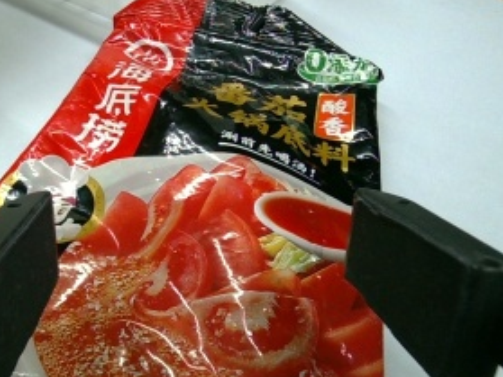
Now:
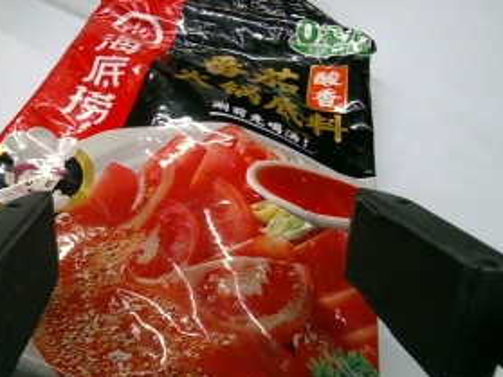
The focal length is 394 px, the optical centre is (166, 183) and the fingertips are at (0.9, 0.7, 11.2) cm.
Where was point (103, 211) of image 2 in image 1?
[114, 241]
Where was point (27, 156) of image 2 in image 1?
[41, 183]
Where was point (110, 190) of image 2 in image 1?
[121, 219]
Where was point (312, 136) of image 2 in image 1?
[319, 165]
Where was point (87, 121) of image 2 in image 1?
[99, 149]
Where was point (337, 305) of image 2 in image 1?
[343, 340]
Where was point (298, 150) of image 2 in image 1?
[305, 181]
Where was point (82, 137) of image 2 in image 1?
[93, 166]
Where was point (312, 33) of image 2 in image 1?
[320, 61]
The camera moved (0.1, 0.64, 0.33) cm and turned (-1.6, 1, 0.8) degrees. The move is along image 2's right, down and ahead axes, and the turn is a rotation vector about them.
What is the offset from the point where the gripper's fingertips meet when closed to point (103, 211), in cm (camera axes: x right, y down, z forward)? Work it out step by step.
Same point in image 1: (114, 241)
Lens distortion: small
With the camera's turn undone = (114, 241) rotated by (1.6, -1, -0.8) degrees = (108, 231)
Parallax in y = 231 - 211 = 20 px
Pixels from centre = 231 - 183 = 48 px
Depth = (focal length * move down - pixels from centre * move ahead) / parallax = (394 * 0.64 - 48 * 0.33) / 20 = (252.16 - 15.84) / 20 = 236.32 / 20 = 11.8 cm
Right of the camera = (x - centre x) * depth / focal length = (103 - 166) * 11.8 / 394 = -1.9 cm
Down from the camera = (y - centre y) * depth / focal length = (211 - 183) * 11.8 / 394 = 0.8 cm
Offset = (right, down, depth) - fingertips = (-1.9, 0.8, 11.8) - (0.9, 0.7, 11.2) = (-2.8, 0.1, 0.6) cm
Would the fingertips close on that exact spot? maybe
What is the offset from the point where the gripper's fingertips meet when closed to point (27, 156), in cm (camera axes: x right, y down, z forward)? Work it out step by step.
Same point in image 1: (41, 183)
Lens distortion: small
With the camera's turn undone = (41, 183) rotated by (1.6, -1, -0.8) degrees = (33, 174)
Parallax in y = 174 - 156 = 18 px
Pixels from centre = 174 - 183 = -9 px
Depth = (focal length * move down - pixels from centre * move ahead) / parallax = (394 * 0.64 - (-9) * 0.33) / 18 = (252.16 - (-2.97)) / 18 = 255.13 / 18 = 14.2 cm
Right of the camera = (x - centre x) * depth / focal length = (27 - 166) * 14.2 / 394 = -5.0 cm
Down from the camera = (y - centre y) * depth / focal length = (156 - 183) * 14.2 / 394 = -1.0 cm
Offset = (right, down, depth) - fingertips = (-5.0, -1.0, 14.2) - (0.9, 0.7, 11.2) = (-5.9, -1.7, 3.0) cm
Would the fingertips close on that exact spot? no
